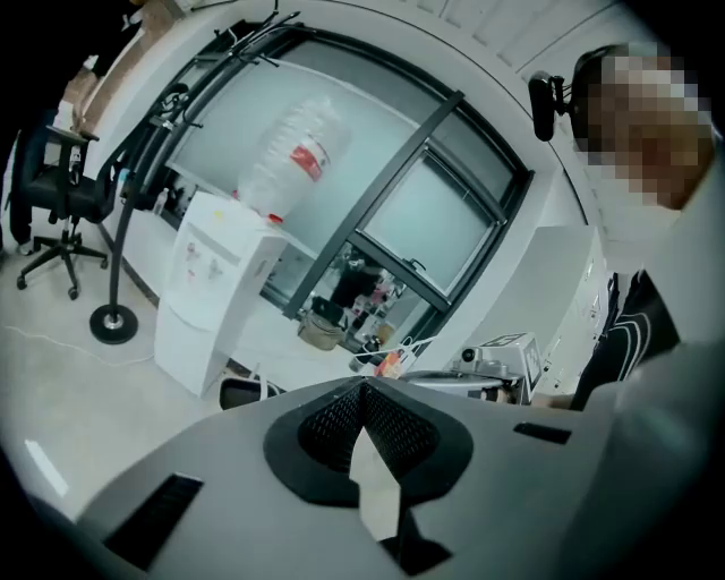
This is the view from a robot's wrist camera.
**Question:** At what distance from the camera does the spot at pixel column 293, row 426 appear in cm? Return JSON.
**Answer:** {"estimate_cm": 5.0}

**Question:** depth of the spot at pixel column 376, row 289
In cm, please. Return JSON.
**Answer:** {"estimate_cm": 125.6}

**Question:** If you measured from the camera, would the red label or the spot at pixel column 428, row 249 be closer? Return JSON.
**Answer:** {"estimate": "red label"}

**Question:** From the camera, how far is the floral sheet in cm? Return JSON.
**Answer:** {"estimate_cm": null}

